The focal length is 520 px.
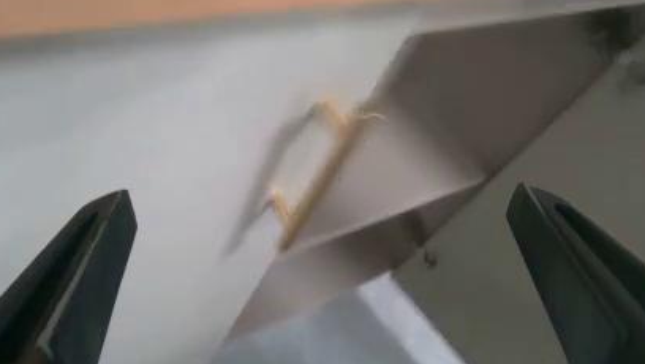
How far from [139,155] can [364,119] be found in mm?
124

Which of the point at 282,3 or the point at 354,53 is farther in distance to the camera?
the point at 354,53

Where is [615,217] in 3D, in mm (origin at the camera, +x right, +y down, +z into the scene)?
(340, 43, 621)

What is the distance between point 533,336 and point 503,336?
1.89 inches

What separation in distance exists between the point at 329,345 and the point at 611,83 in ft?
1.989

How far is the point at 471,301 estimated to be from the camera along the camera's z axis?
0.814 meters

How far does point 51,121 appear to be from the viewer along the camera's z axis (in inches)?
5.89

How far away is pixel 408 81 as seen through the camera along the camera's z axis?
80.0 cm

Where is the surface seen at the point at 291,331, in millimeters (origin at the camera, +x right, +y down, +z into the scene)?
(-57, 271, 915)

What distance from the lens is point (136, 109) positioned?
16.8 centimetres

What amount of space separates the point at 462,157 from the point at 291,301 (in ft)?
1.102

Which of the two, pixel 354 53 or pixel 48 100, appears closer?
pixel 48 100

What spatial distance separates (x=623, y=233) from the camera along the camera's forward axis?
619mm

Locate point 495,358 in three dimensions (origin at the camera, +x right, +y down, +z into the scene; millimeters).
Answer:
(275, 283, 823)

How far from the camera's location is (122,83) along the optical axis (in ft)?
0.508

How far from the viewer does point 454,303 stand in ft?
2.761

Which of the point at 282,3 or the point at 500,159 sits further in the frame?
the point at 500,159

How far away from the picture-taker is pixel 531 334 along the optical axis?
2.483ft

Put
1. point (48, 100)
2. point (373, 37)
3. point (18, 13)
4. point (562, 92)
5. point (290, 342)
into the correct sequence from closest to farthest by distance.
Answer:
point (18, 13) < point (48, 100) < point (373, 37) < point (562, 92) < point (290, 342)

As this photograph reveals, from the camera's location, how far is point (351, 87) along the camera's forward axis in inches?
9.73

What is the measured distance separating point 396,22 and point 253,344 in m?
0.755

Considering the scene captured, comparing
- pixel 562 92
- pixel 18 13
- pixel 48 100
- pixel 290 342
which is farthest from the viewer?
pixel 290 342

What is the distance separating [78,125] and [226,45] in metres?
0.054
